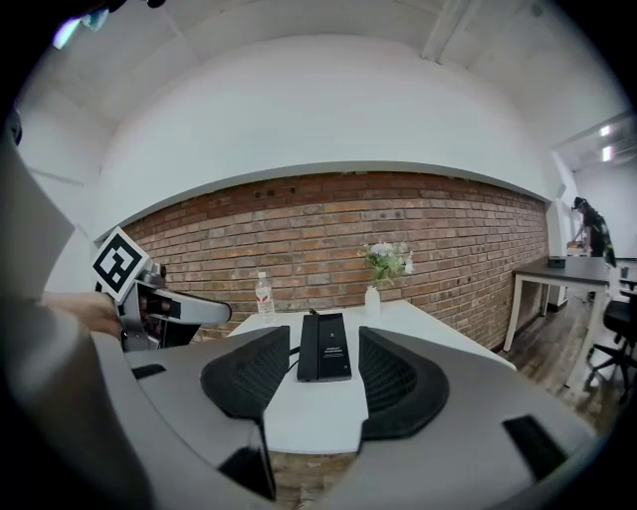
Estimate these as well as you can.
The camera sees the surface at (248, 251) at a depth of 0.747 m.
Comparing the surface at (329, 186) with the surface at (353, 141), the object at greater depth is the surface at (329, 186).
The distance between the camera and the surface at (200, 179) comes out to 0.612 m.
